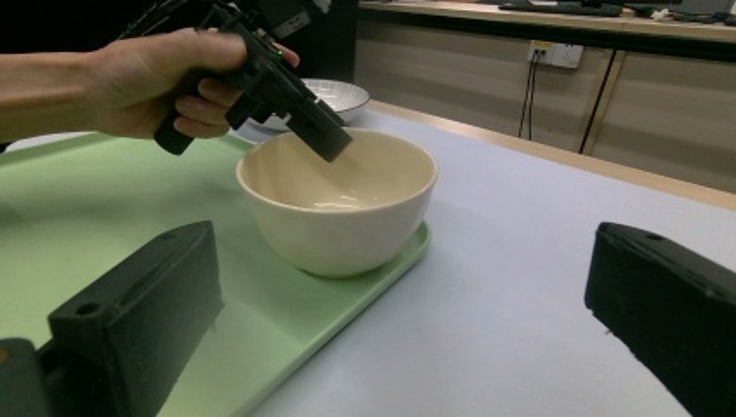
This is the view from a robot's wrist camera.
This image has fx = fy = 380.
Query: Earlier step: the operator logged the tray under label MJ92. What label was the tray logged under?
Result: MJ92
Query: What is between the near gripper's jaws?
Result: Nothing, they're open and empty
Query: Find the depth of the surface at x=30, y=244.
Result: ~256 millimeters
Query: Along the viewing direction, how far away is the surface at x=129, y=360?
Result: ~57 millimeters
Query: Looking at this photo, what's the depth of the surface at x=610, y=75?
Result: ~1269 millimeters
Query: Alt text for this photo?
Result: Hand holding a black device over a cream bowl
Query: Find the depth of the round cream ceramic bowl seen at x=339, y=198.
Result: ~294 millimeters
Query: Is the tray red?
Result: No, the tray is light green.
